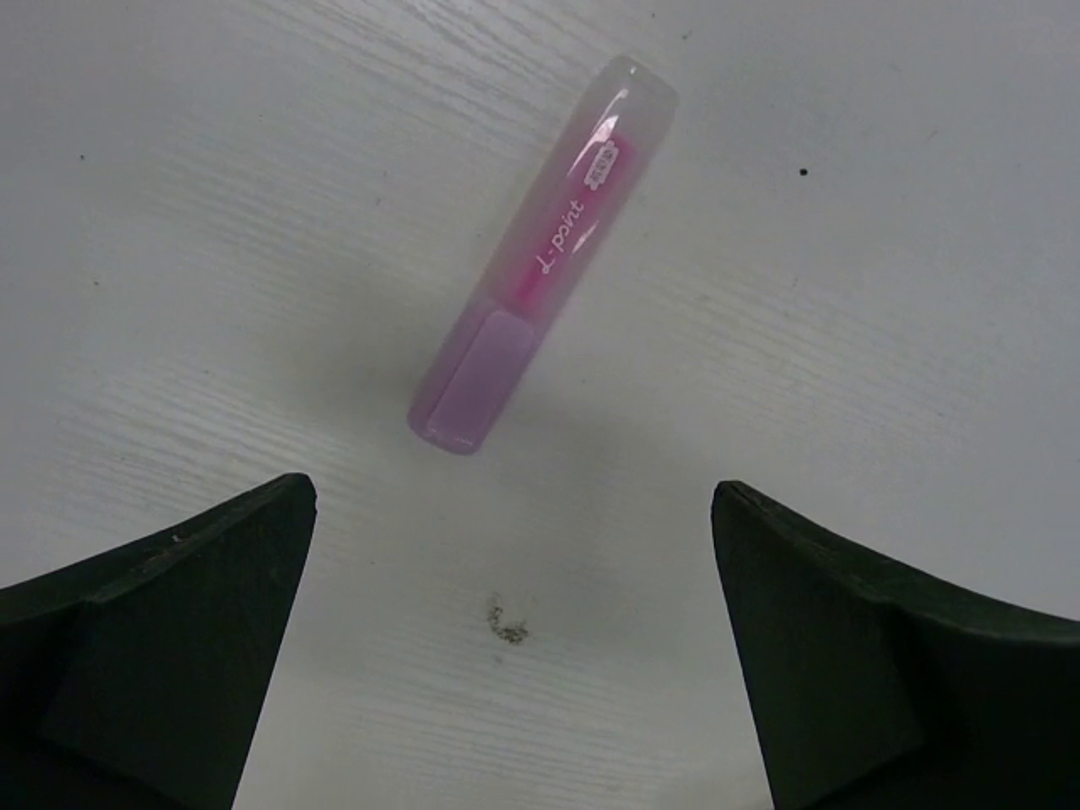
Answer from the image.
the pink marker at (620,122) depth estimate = 17.6 centimetres
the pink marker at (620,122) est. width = 2.4 centimetres
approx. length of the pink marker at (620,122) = 11.8 centimetres
